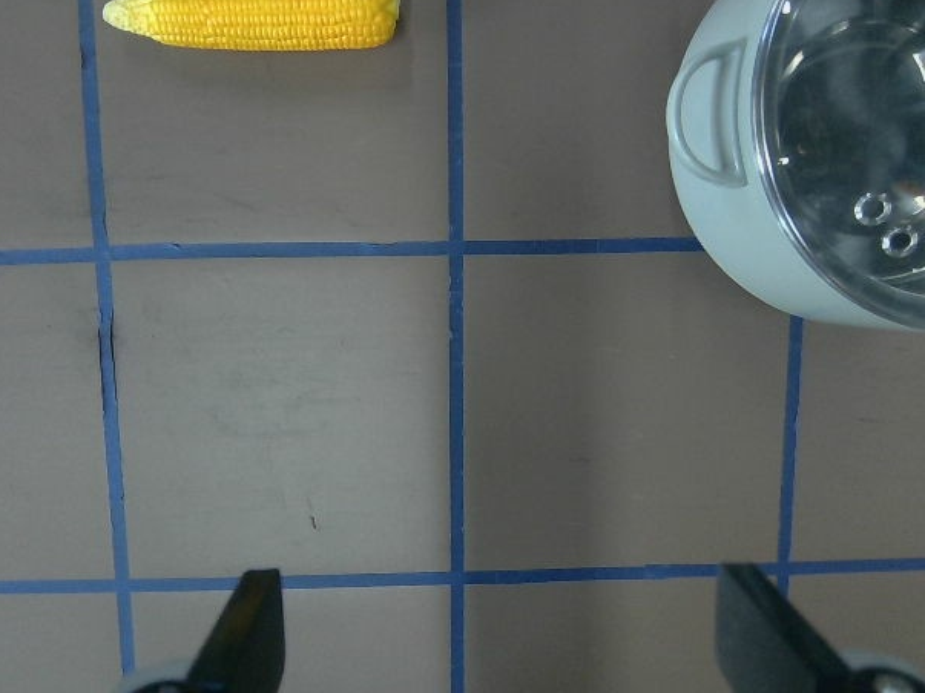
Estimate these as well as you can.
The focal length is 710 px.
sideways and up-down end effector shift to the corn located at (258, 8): 12.0 cm left, 21.9 cm up
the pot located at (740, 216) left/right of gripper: right
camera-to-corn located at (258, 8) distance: 42.3 cm
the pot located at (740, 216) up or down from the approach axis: up
